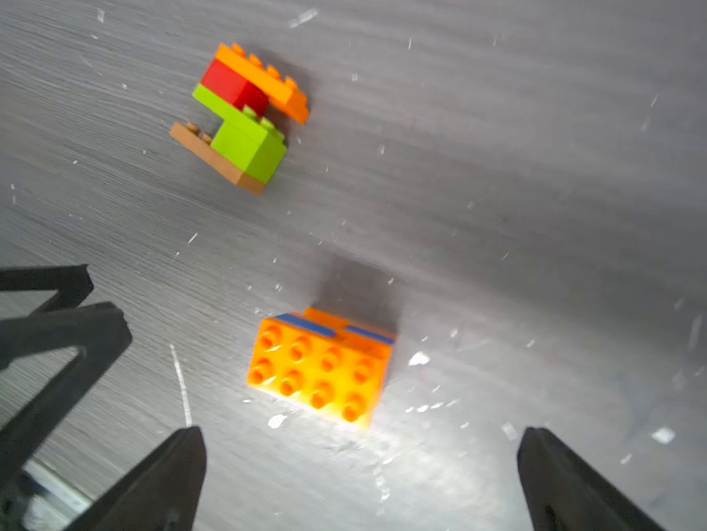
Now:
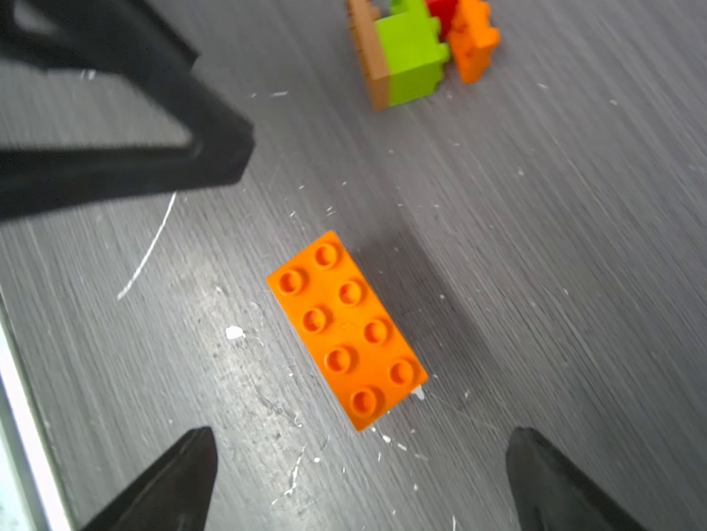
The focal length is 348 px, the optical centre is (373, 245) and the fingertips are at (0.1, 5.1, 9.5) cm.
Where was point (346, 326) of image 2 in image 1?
[311, 373]
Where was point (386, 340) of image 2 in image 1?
[339, 361]
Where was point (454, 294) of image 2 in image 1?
[397, 272]
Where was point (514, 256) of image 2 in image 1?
[418, 211]
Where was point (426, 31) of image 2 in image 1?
[245, 121]
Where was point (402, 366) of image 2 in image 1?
[359, 369]
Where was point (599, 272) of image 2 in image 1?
[483, 171]
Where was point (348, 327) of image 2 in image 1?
[312, 372]
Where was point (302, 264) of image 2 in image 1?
[261, 356]
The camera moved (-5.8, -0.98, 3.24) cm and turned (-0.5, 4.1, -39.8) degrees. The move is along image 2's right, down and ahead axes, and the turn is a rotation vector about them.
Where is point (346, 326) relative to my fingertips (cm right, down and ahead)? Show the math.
Match in image 1: (311, 373)
Lens distortion: small
Corrected for the turn = (311, 373) rotated by (0.5, -4.1, 39.8) degrees = (219, 294)
Disparity in x = 219 − 346 = -127 px
Pixels from centre = 219 − 373 = -154 px
Depth = (focal length × move right − pixels from centre × move ahead) / disparity = (348 × (-5.8) − (-154) × 3.24) / (-127) = (-2018.4 − (-498.96)) / (-127) = -1519.44 / (-127) = 12.0 cm
Right of the camera ≈ -0.9 cm
Down from the camera ≈ 2.6 cm
Offset = (right, down, depth) − fingertips = (-0.9, 2.6, 12.0) − (0.1, 5.1, 9.5) = (-1.0, -2.5, 2.5) cm
Is that point where the fingertips would close? no
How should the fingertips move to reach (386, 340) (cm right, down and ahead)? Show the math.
Match in image 1: (339, 361)
Lens distortion: small
Corrected for the turn = (339, 361) rotated by (0.5, -4.1, 39.8) degrees = (249, 302)
Disparity in x = 249 − 386 = -137 px
Pixels from centre = 249 − 373 = -124 px
Depth = (focal length × move right − pixels from centre × move ahead) / disparity = (348 × (-5.8) − (-124) × 3.24) / (-137) = (-2018.4 − (-401.76)) / (-137) = -1616.64 / (-137) = 11.8 cm
Right of the camera ≈ 0.4 cm
Down from the camera ≈ 3.0 cm
Offset = (right, down, depth) − fingertips = (0.4, 3.0, 11.8) − (0.1, 5.1, 9.5) = (0.3, -2.1, 2.3) cm
Is that point where the fingertips would close? no
